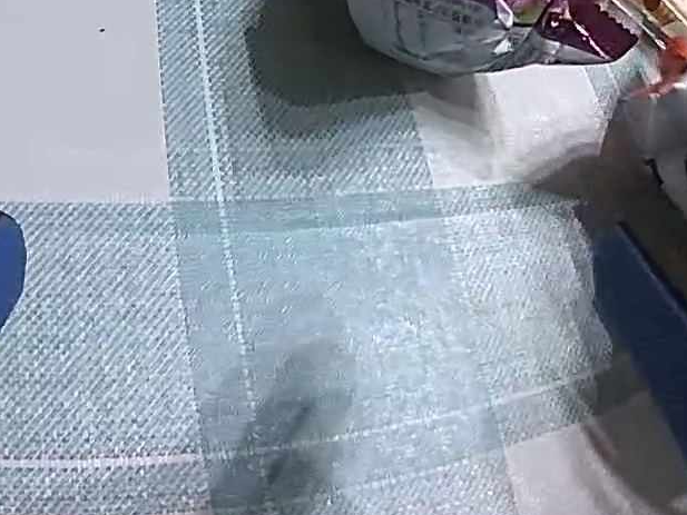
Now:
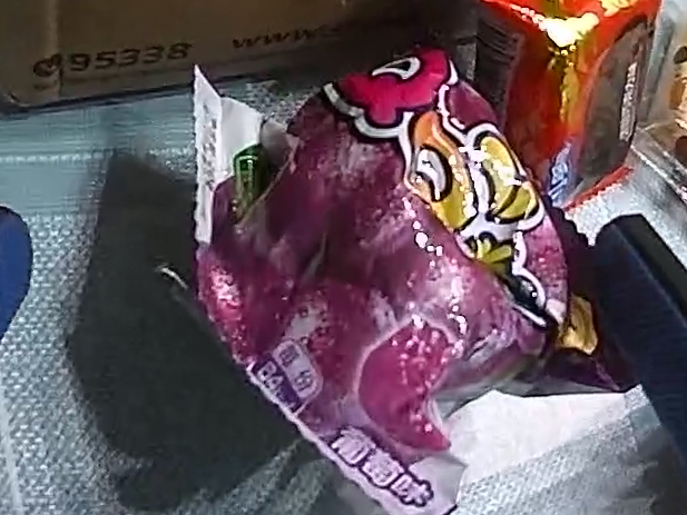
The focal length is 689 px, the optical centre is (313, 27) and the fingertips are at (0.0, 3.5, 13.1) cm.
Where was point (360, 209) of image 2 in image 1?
out of view
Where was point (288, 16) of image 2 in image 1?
out of view
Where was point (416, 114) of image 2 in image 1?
out of view
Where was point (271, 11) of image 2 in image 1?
out of view
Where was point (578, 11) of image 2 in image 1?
out of view
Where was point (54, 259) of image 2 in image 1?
[243, 5]
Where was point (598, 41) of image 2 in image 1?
out of view
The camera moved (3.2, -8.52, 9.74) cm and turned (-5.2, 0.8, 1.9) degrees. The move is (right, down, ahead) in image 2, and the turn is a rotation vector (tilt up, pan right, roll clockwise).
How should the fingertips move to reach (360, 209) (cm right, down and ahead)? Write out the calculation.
Same point in image 1: out of view, so can't triangulate
Depth by eye ≈ 11.0 cm
Right of the camera = (x − centre x) × depth / focal length = (360 − 313) × 11.0 / 689 = 0.8 cm
Down from the camera = (y − centre y) × depth / focal length = (209 − 27) × 11.0 / 689 = 2.9 cm
Offset = (right, down, depth) − fingertips = (0.8, 2.9, 11.0) − (0.0, 3.5, 13.1) = (0.8, -0.6, -2.1) cm
Between the fingers? maybe
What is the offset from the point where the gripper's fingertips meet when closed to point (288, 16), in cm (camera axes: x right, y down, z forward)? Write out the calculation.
Same point in image 1: out of view, so can't triangulate
Depth by eye ≈ 16.2 cm
Right of the camera = (x − centre x) × depth / focal length = (288 − 313) × 16.2 / 689 = -0.6 cm
Down from the camera = (y − centre y) × depth / focal length = (16 − 27) × 16.2 / 689 = -0.3 cm
Offset = (right, down, depth) − fingertips = (-0.6, -0.3, 16.2) − (0.0, 3.5, 13.1) = (-0.6, -3.8, 3.1) cm
Between the fingers? no
